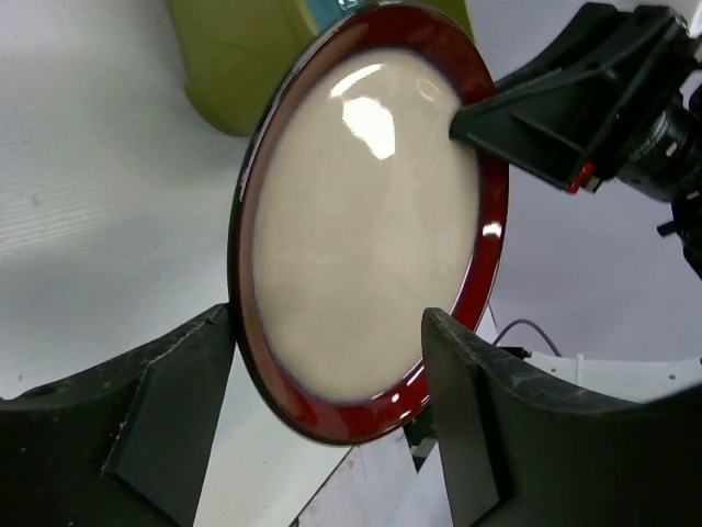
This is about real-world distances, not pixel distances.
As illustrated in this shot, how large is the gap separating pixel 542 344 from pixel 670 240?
295 millimetres

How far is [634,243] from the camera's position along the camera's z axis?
69.7cm

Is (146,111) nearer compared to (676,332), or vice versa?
(146,111)

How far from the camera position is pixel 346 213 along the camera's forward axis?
0.644ft

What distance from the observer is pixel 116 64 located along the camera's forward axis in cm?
35.4

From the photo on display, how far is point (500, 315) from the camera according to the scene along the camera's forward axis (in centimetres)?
87.6

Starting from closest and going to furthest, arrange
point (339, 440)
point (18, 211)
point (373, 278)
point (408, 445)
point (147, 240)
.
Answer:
point (339, 440), point (373, 278), point (18, 211), point (147, 240), point (408, 445)

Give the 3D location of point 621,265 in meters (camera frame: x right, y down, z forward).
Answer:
(0.470, -0.004, 0.719)

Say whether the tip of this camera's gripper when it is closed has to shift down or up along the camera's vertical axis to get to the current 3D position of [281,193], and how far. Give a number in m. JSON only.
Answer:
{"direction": "up", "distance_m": 0.045}

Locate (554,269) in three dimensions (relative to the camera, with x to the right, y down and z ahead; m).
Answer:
(0.387, 0.003, 0.783)

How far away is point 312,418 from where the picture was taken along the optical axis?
182 mm

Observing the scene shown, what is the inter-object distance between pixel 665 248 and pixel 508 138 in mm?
601

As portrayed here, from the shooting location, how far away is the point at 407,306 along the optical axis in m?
0.23

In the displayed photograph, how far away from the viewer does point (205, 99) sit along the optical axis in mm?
390

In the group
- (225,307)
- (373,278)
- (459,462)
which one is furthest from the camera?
(373,278)

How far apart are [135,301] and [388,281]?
8.66 inches

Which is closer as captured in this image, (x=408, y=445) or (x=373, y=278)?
(x=373, y=278)

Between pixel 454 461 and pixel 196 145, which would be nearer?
pixel 454 461

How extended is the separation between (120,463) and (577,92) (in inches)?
10.39

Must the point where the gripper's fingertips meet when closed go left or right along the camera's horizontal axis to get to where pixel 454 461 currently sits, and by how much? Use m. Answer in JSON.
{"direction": "right", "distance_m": 0.033}

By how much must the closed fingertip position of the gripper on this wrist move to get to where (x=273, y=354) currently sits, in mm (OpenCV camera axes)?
(-22, 18, 22)

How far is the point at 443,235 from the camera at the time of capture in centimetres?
24.8

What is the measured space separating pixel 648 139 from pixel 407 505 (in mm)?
513

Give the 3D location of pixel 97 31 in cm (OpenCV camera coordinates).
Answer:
(-20.0, -19.2, 34.7)

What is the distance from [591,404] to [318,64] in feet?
0.47

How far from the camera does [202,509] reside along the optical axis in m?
0.35

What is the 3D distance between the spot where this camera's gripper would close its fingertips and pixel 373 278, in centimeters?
6.9
